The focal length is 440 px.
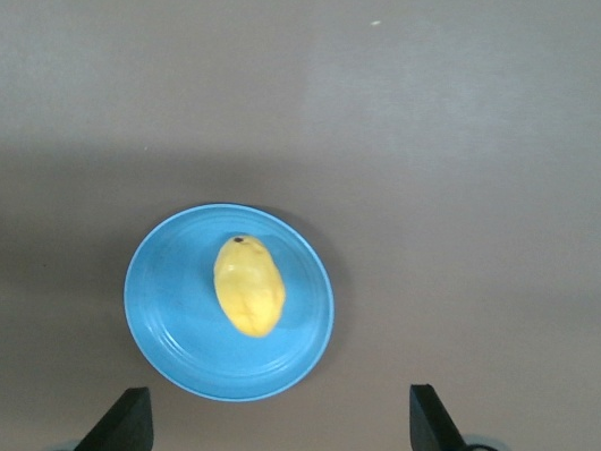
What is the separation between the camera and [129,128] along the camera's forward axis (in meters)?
0.405

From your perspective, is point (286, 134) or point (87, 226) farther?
point (87, 226)

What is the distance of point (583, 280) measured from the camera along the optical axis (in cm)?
39.6

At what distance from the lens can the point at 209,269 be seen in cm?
42.0

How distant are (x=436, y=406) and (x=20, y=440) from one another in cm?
53.9

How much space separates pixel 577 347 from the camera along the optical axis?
0.409 m

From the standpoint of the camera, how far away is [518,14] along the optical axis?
0.357 m

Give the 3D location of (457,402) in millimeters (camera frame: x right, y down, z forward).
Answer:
(158, 179, 432)

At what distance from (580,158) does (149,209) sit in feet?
1.285

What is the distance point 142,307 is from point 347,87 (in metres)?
0.281

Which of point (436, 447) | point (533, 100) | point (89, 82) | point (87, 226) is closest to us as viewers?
point (436, 447)

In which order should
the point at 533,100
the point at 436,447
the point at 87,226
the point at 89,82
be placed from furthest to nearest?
the point at 87,226 → the point at 89,82 → the point at 533,100 → the point at 436,447

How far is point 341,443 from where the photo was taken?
453 mm

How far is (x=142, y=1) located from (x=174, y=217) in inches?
7.35

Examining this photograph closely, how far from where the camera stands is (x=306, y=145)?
0.394 metres

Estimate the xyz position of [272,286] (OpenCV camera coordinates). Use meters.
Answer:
(-0.023, 0.050, 0.360)

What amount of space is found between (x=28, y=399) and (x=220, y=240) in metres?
0.291

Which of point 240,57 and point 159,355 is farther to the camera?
point 159,355

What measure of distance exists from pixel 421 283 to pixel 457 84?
7.11 inches

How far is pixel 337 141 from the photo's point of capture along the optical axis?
1.282ft

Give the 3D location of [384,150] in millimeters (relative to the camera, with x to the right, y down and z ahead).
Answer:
(75, -67, 389)

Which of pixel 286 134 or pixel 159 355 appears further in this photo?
pixel 159 355

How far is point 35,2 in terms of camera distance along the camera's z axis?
38.9cm
